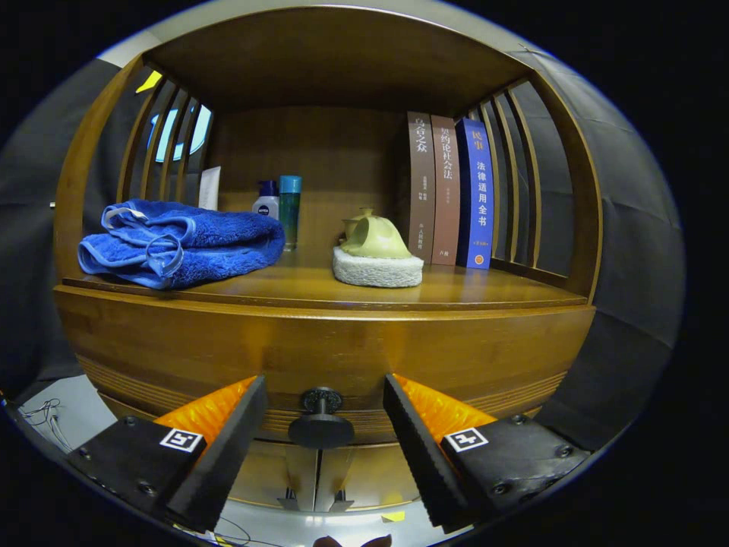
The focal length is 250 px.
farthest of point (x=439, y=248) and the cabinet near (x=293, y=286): Point (x=439, y=248).
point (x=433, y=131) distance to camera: 313 millimeters.
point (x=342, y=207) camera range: 476 millimeters.
